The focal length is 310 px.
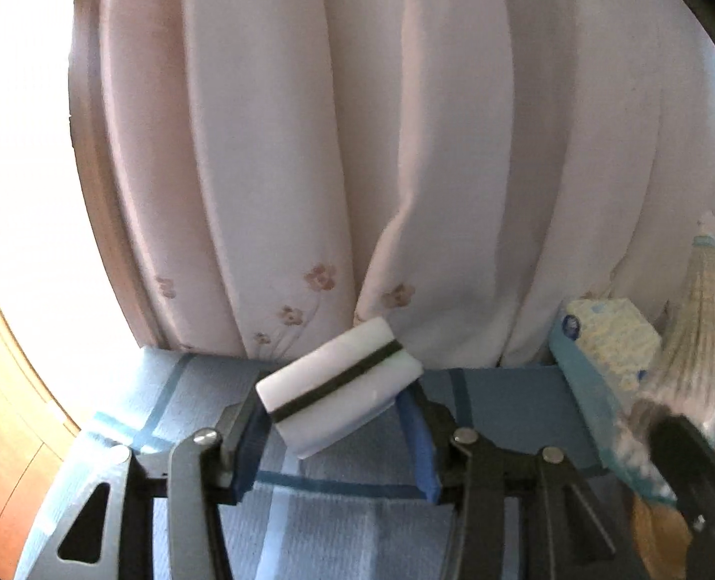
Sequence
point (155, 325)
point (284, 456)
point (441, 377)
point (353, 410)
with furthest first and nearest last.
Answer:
point (155, 325), point (441, 377), point (284, 456), point (353, 410)

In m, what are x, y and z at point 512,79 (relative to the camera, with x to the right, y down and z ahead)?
(0.080, -0.106, 0.112)

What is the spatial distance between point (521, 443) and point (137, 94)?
0.31m

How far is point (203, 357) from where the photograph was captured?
0.785ft

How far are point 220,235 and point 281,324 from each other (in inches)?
2.99

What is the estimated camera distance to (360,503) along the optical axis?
14.4 centimetres

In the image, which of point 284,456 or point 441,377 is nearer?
point 284,456

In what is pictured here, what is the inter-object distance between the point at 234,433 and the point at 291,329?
0.13 m

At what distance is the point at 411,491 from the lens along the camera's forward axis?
150 mm

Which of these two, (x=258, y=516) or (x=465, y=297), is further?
(x=465, y=297)

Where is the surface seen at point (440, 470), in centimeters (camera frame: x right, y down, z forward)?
(2.2, 4.6, 6.6)

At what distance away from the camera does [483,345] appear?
0.22 metres

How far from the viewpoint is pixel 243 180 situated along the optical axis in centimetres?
14.0

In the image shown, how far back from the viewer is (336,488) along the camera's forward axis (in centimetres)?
15.3

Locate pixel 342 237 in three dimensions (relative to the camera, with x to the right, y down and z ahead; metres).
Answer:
(-0.009, -0.032, 0.183)

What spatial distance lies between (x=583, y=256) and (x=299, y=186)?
19.9cm

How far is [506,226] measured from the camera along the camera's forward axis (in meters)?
0.17

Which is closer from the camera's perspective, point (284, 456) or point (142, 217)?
point (142, 217)

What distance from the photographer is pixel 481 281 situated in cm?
18.4

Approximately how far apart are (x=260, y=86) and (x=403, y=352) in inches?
5.24

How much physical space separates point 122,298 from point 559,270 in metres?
0.40

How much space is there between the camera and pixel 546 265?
0.18m

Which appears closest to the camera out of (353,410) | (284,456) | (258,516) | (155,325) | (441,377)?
(353,410)
